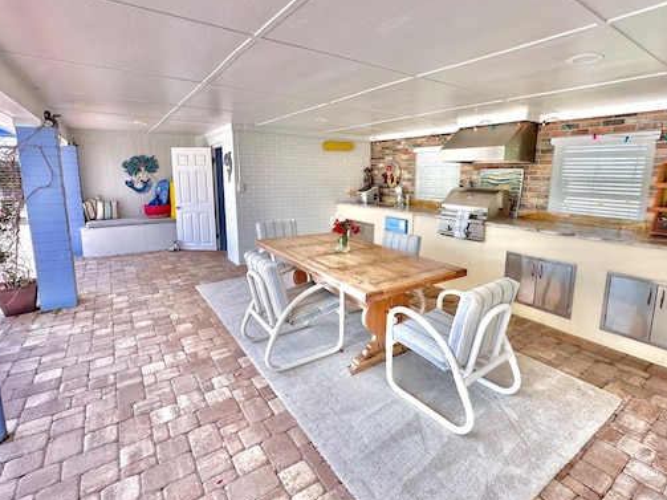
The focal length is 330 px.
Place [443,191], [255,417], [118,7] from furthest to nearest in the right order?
[443,191] > [255,417] > [118,7]

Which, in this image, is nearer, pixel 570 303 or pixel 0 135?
pixel 570 303

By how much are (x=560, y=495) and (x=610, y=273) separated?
1994 millimetres

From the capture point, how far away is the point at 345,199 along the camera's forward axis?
651 cm

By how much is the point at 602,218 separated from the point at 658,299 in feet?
3.87

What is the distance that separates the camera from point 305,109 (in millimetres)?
3686

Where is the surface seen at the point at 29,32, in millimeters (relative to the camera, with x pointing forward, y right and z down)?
(1809, -1579, -1147)

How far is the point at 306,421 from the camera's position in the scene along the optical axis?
2.11 m

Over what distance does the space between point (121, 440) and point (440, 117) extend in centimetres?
411

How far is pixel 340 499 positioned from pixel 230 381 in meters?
1.20

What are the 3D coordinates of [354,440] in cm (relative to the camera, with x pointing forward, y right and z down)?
(194, 13, 107)

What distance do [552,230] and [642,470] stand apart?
2094 mm

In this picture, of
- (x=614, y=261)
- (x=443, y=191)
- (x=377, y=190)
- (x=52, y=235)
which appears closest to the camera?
(x=614, y=261)

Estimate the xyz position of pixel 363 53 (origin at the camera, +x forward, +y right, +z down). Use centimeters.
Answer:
(190, 19, -118)

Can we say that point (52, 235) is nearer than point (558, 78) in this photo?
No

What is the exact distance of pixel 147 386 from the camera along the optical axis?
2508 millimetres

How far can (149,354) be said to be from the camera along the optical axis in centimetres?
291

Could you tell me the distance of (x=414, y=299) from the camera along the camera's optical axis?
406 centimetres

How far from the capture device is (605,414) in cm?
206

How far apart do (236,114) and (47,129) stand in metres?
1.86

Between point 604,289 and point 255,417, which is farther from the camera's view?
point 604,289

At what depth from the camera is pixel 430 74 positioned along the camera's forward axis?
7.37 ft

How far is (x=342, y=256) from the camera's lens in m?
3.12
